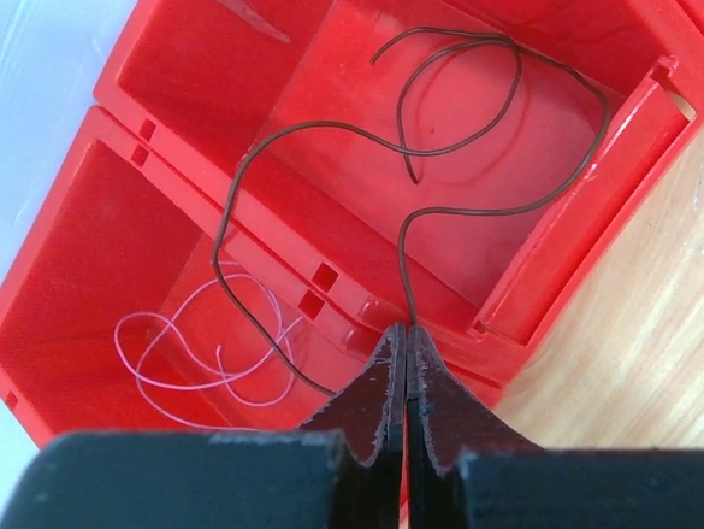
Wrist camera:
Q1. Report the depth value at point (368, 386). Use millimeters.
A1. Maybe 97 millimeters.

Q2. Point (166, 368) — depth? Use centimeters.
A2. Point (166, 368) sits about 27.0 centimeters away.

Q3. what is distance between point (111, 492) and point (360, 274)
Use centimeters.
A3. Best guess: 12.2 centimeters.

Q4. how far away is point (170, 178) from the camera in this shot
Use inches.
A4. I'd estimate 7.3 inches.

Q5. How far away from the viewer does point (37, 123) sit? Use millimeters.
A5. Around 200 millimeters.

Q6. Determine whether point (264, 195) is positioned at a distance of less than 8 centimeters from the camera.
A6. No.

